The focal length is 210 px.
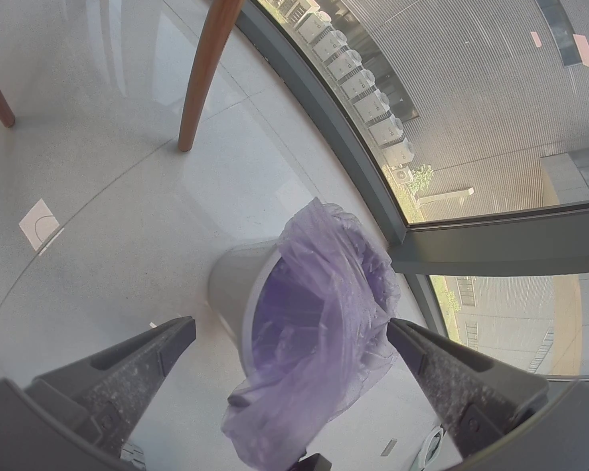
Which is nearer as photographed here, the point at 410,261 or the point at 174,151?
the point at 174,151

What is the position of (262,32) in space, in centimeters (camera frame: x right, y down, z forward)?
(-7.6, -52.1, 38.6)

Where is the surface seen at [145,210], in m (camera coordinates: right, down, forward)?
(-0.252, -0.039, 0.300)

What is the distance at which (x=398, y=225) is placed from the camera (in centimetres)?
66.0

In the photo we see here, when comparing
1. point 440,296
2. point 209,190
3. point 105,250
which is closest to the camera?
point 105,250

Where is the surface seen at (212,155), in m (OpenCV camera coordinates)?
(-0.159, -0.156, 0.370)

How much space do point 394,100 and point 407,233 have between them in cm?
43.4

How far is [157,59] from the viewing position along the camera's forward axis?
290 mm

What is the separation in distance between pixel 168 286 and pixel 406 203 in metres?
0.71

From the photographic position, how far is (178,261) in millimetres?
330

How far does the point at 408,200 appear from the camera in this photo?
636 mm

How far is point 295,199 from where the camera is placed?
18.92 inches

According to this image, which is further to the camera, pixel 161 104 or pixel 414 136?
pixel 414 136

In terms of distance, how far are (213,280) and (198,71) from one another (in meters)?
0.31

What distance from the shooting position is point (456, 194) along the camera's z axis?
1.697 ft

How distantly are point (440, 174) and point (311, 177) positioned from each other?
38.0cm

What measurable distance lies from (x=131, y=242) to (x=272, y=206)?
284 mm

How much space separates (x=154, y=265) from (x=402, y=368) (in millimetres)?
1014

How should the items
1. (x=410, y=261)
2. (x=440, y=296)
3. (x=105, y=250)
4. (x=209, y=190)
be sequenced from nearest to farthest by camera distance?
(x=105, y=250) < (x=209, y=190) < (x=410, y=261) < (x=440, y=296)

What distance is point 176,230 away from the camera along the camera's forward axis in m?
0.33

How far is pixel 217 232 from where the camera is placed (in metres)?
0.37

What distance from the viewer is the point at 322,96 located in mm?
488

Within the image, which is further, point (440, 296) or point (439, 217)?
point (440, 296)
